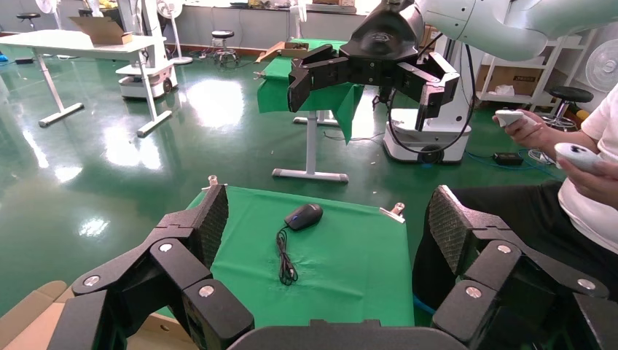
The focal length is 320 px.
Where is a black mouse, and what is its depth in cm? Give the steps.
Pixel: (305, 216)
Edges: (287, 225), (321, 208)
Apparent span = √((321 - 287)² + (225 - 208)²) = 38 px
Real span ≈ 10.1 cm
Depth = focal length × real span / apparent span = 320 × 10.1 / 38 = 85.1 cm
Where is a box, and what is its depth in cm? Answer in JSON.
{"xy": [509, 76], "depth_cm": 327.3}
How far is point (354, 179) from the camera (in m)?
2.267
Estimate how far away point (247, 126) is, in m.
2.892
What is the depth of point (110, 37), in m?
2.508
